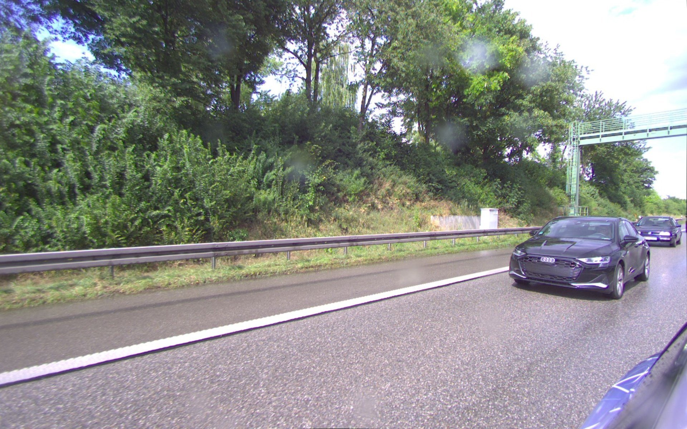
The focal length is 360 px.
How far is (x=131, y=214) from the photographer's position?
920cm

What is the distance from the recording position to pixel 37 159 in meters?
8.55

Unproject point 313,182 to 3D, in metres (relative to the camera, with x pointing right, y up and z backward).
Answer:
(-0.97, 1.03, -13.80)

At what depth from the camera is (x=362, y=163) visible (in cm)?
1918

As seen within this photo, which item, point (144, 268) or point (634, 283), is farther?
point (144, 268)

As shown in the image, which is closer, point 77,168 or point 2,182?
point 2,182

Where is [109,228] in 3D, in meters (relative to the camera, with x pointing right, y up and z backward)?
(-5.65, -0.42, -8.74)

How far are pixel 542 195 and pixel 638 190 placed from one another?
38.8 metres

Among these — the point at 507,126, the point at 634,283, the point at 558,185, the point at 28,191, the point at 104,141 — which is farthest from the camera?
the point at 558,185

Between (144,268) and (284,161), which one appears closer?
(144,268)

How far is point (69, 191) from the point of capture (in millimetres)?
8881

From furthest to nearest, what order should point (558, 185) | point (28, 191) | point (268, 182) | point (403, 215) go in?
point (558, 185) → point (403, 215) → point (268, 182) → point (28, 191)

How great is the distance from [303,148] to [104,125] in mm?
8882

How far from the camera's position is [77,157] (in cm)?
896

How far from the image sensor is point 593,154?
5156cm

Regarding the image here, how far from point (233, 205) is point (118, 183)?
3.35 meters

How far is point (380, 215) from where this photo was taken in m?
16.8

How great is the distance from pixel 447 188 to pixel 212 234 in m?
16.0

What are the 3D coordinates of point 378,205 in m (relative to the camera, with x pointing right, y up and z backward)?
(1.95, 0.26, -17.59)

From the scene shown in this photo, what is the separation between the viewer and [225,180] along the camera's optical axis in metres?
10.8

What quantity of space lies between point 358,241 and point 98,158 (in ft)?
24.4

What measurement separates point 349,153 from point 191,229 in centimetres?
1115

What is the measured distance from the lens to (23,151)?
28.5ft
